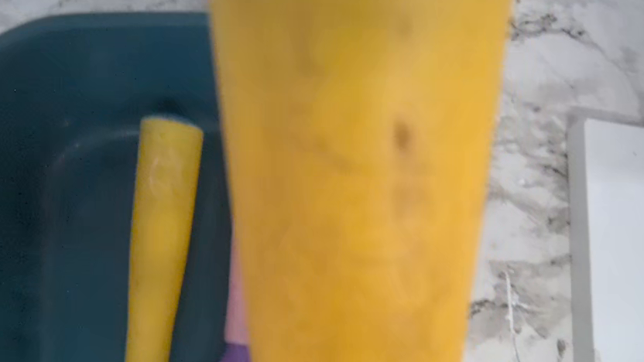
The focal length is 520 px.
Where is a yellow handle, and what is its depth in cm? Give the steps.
Location: (169, 149)
Endpoints: (130, 245), (186, 252)
Size in pixels = √((186 − 130)² + (252 − 245)²) = 56 px
Actual size ≈ 2.2 cm
Depth = focal length × actual size / size in pixels = 520 × 2.2 / 56 = 20.4 cm
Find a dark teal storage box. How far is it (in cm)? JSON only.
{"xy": [46, 100], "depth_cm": 20.8}
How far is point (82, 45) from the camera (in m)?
0.193
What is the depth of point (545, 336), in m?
0.274
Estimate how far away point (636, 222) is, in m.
0.282
